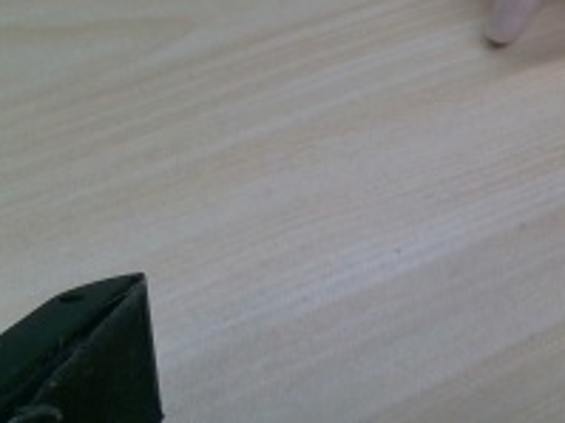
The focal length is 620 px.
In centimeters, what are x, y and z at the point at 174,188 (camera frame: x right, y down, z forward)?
(-2.6, -0.5, 16.4)

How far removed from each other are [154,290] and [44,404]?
80 millimetres

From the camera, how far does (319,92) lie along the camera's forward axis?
18.2 cm

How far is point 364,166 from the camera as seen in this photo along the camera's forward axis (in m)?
0.17

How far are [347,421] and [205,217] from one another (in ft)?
0.20

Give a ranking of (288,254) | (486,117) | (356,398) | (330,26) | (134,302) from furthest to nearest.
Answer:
(330,26)
(486,117)
(288,254)
(356,398)
(134,302)

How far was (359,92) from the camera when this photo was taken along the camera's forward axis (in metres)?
0.18

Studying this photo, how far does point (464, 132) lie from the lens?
172 millimetres

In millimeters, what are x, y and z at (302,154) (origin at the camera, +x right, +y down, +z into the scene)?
(6, -15, 169)

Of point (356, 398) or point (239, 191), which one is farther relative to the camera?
point (239, 191)

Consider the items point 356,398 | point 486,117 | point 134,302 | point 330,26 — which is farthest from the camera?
point 330,26

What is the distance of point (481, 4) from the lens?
205 millimetres

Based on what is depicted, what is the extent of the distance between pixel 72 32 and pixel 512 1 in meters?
0.13

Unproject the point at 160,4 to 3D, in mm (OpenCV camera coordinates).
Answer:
(-36, -63, 206)

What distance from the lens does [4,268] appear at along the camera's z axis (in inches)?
6.00

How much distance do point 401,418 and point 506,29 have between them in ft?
0.42

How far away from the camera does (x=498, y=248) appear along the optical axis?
14.9 cm

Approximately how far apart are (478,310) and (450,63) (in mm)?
85

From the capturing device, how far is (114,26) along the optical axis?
0.20 m

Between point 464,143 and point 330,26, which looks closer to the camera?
point 464,143

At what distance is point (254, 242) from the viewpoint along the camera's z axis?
0.15 meters

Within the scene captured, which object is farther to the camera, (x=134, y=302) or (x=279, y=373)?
(x=279, y=373)

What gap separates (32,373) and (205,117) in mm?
117
